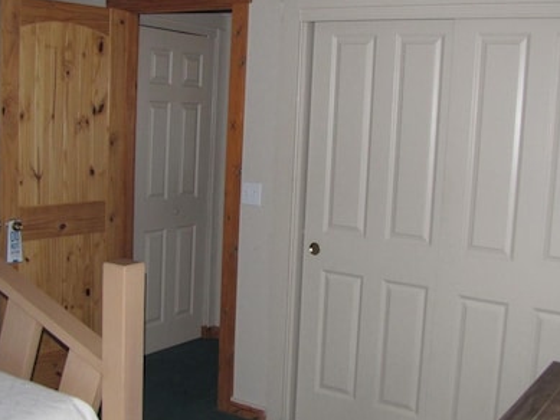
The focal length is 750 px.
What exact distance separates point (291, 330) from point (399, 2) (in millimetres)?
1542

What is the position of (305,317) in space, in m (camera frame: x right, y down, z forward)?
(0.12, 0.51, 3.53)

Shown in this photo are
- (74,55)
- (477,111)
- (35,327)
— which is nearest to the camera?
(35,327)

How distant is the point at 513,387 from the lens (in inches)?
119

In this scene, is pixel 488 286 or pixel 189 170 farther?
pixel 189 170

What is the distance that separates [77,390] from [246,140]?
1.81m

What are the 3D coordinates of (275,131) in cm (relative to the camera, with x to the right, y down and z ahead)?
(-2, -36, 346)

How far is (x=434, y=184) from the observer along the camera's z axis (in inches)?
124

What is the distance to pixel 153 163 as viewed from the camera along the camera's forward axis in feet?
14.5

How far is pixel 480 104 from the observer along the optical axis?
3014mm

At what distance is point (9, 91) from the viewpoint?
3372mm

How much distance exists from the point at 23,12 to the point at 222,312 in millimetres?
1666

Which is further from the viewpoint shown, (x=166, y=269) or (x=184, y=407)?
(x=166, y=269)

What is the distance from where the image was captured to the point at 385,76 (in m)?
3.23

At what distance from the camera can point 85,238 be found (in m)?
3.79

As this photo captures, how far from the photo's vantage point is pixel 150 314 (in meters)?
4.50

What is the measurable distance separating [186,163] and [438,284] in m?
2.05

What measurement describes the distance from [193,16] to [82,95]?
1113 millimetres

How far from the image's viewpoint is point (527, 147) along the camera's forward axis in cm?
293

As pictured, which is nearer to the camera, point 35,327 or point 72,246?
point 35,327

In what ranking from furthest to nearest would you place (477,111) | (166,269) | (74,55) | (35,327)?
(166,269), (74,55), (477,111), (35,327)

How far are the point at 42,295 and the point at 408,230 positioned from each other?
1657mm

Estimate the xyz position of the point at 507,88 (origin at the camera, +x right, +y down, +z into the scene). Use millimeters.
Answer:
(894, -477, 2955)
